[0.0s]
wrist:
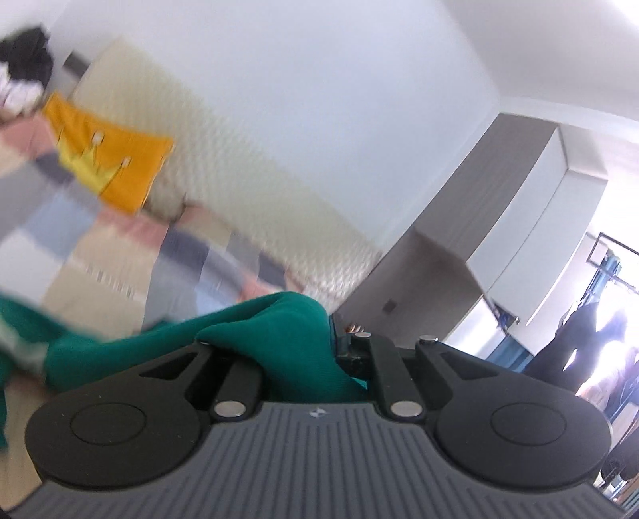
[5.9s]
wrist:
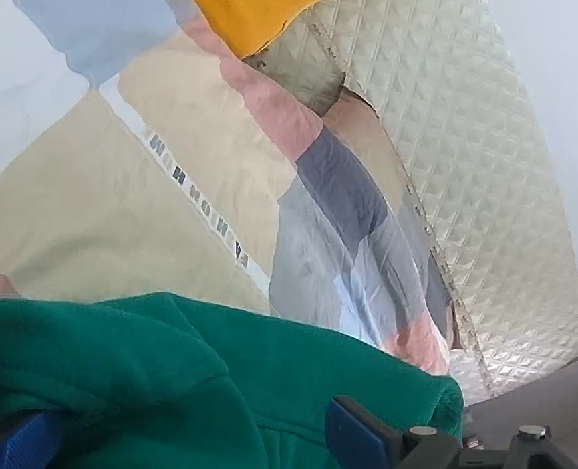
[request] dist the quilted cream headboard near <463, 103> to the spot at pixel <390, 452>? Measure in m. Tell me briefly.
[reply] Approximately 1.0 m.
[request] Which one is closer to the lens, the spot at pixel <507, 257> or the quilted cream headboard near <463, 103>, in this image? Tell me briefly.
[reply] The quilted cream headboard near <463, 103> is the nearer one.
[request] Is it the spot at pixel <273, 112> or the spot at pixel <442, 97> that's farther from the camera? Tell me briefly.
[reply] The more distant is the spot at pixel <442, 97>.
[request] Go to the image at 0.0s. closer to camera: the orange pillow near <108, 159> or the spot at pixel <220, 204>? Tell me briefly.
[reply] The orange pillow near <108, 159> is closer.
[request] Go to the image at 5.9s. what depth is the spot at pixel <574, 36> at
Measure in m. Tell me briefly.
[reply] 1.0 m.
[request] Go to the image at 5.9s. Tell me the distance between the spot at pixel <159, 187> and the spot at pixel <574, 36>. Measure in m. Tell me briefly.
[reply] About 1.1 m.
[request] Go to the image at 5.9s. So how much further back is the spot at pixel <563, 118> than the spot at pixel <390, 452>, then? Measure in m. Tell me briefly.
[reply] That's about 1.0 m.
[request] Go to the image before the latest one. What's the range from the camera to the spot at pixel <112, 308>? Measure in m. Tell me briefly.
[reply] Maybe 0.5 m.
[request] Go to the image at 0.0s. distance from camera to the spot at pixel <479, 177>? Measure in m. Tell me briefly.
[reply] Roughly 1.5 m from the viewpoint.
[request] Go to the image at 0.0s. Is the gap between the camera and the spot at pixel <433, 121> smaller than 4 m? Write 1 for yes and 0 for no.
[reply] 1
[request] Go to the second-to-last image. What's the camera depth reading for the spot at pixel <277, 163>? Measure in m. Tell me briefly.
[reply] Roughly 1.3 m from the viewpoint.
